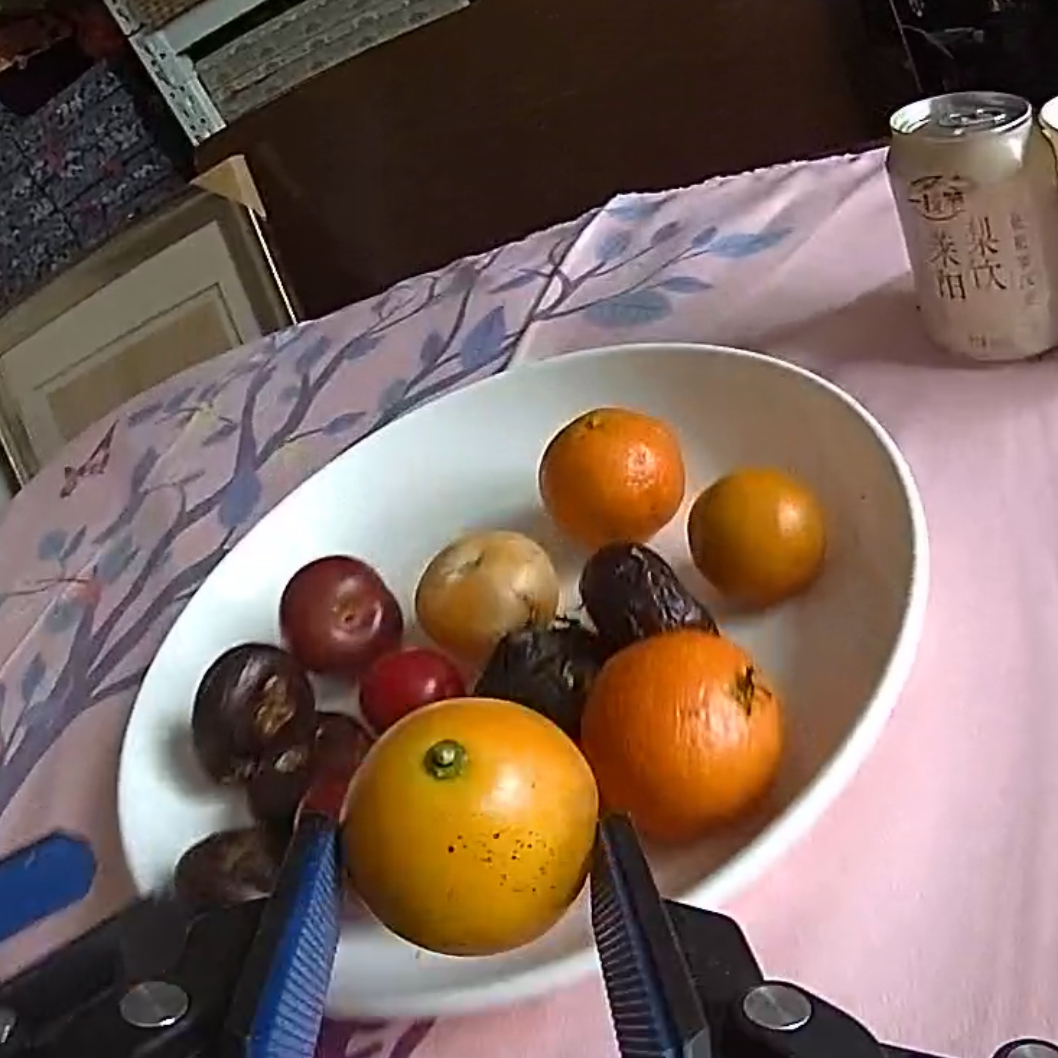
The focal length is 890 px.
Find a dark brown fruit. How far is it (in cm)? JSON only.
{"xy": [250, 702], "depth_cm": 25.7}
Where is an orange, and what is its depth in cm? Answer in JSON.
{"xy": [683, 728], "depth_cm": 17.7}
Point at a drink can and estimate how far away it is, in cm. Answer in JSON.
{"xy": [980, 207], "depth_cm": 23.5}
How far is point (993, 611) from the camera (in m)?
0.208
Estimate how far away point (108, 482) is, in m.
0.577
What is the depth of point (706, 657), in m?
0.183
